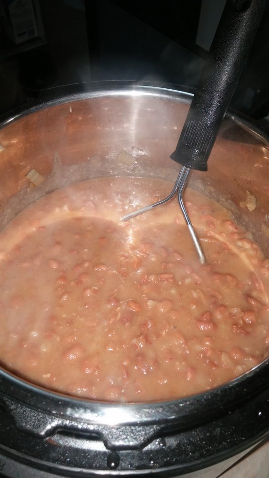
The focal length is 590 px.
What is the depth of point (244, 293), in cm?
41.8
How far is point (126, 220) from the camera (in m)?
0.457
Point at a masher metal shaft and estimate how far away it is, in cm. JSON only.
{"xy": [172, 194], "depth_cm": 42.1}
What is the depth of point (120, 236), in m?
0.447
